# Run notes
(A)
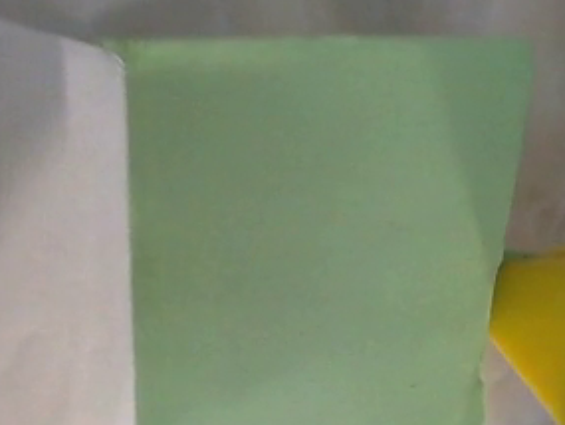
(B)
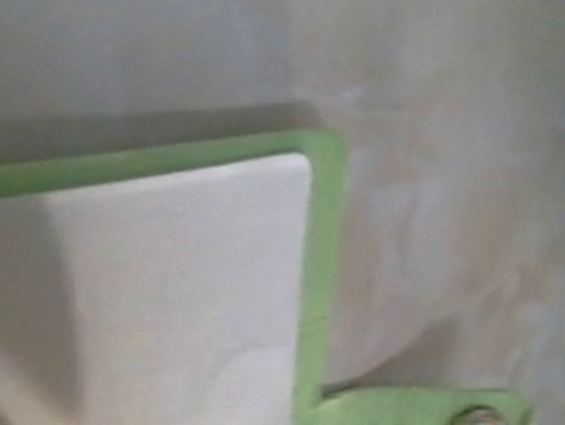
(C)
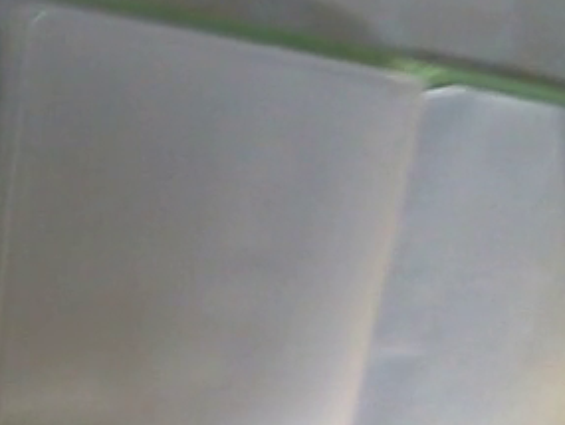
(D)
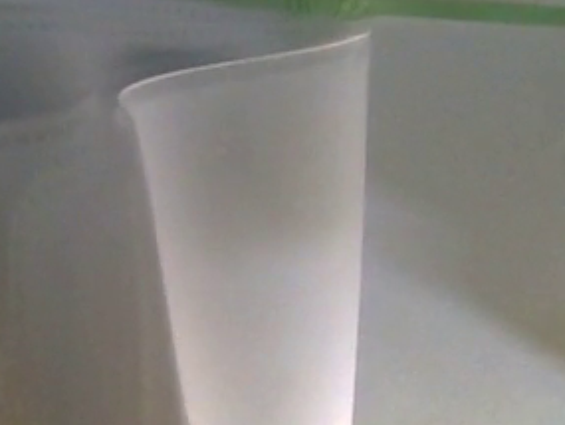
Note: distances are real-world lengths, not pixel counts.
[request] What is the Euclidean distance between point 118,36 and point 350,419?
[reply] 6.6 cm
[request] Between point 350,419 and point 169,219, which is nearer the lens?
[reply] point 169,219
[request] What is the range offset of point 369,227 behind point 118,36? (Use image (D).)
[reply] 2.8 cm
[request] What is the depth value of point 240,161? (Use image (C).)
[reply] 10.4 cm
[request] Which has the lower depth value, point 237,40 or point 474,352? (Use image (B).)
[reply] point 237,40
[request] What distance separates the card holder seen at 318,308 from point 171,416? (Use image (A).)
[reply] 3.2 cm
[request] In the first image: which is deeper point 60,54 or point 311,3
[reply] point 311,3
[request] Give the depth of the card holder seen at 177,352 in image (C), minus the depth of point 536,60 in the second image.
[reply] -4.5 cm
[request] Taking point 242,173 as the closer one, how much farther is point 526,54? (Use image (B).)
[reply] 4.8 cm
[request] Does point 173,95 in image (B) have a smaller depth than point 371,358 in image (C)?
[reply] yes
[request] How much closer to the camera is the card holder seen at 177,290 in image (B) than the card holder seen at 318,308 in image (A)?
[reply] 5.0 cm
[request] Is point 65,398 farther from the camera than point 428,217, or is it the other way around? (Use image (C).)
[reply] point 428,217
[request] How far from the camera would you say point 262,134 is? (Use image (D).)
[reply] 9.7 cm
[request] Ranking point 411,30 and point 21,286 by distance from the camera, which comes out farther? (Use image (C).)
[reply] point 411,30
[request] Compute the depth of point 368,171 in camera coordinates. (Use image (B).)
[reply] 11.7 cm
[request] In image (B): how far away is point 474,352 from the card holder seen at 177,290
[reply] 7.9 cm
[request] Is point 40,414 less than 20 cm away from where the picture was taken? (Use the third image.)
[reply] yes
